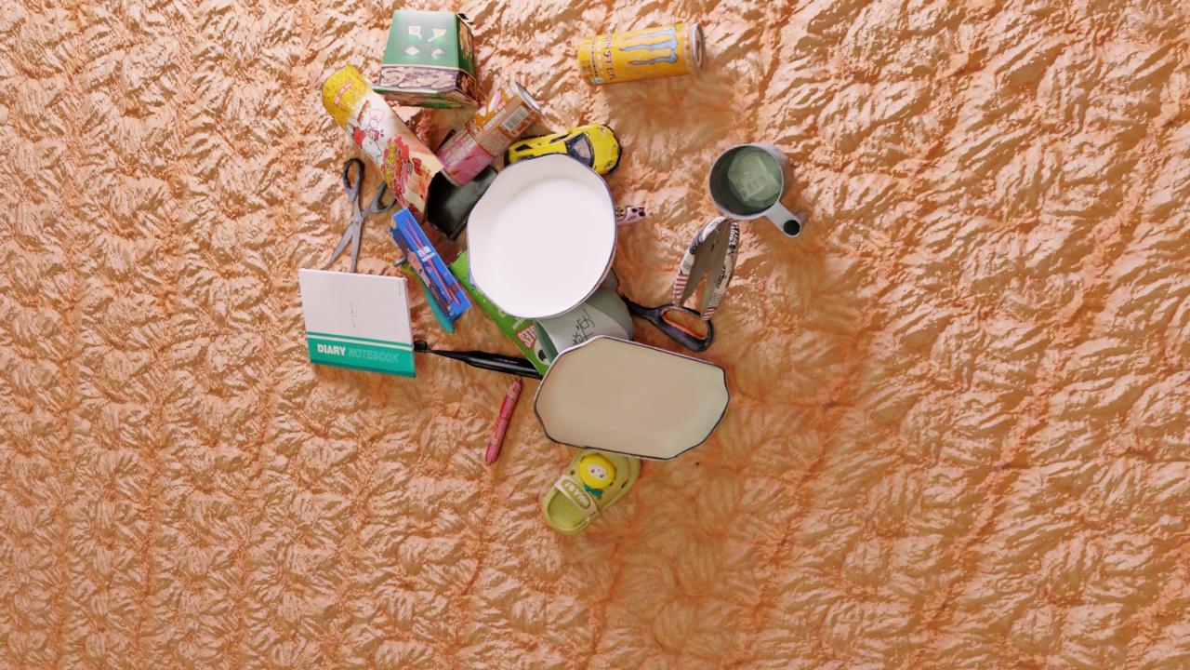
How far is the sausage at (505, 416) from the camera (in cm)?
123.1
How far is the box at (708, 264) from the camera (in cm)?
101.3
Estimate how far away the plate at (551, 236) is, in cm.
104.9
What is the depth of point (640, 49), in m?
0.986
